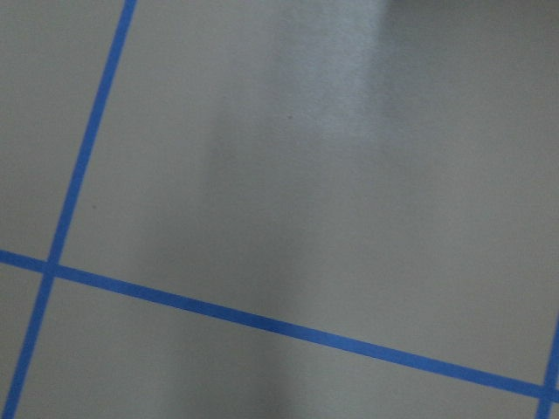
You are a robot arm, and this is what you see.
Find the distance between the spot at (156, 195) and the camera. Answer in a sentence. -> The spot at (156, 195) appears at a camera distance of 33 centimeters.
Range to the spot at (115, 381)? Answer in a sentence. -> The camera is separated from the spot at (115, 381) by 32 centimeters.
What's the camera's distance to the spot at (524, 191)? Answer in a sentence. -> The distance between the lens and the spot at (524, 191) is 32 centimeters.
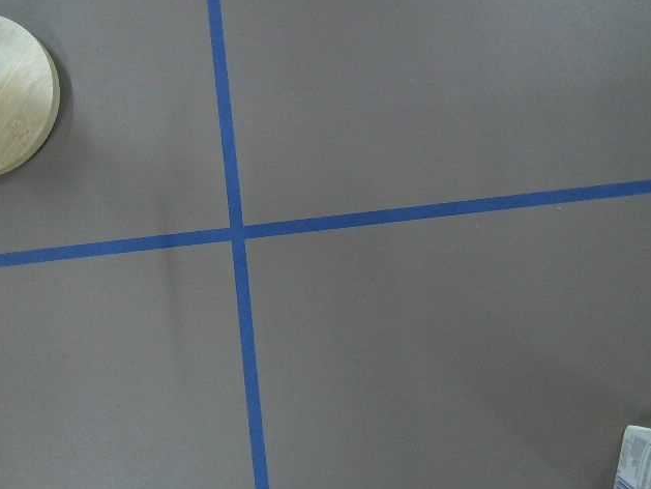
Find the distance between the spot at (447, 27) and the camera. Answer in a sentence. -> The spot at (447, 27) appears at a camera distance of 37 centimeters.
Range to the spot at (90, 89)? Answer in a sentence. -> The camera is separated from the spot at (90, 89) by 38 centimeters.
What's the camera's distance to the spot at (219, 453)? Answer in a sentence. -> The distance between the lens and the spot at (219, 453) is 36 centimeters.
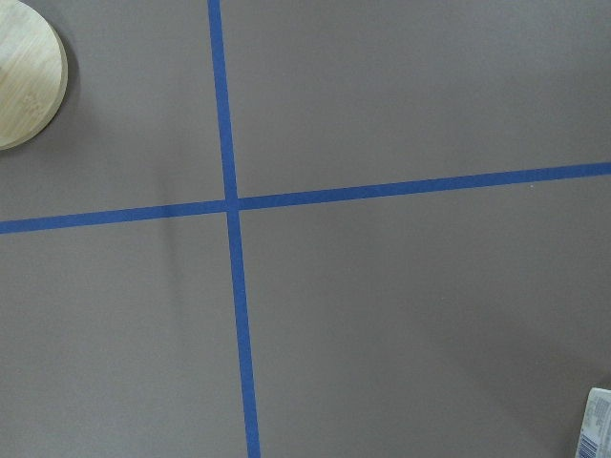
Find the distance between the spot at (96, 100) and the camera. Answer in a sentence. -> The spot at (96, 100) appears at a camera distance of 37 centimeters.
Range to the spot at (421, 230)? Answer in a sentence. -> The camera is separated from the spot at (421, 230) by 36 centimeters.
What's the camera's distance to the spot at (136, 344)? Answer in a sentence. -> The distance between the lens and the spot at (136, 344) is 36 centimeters.
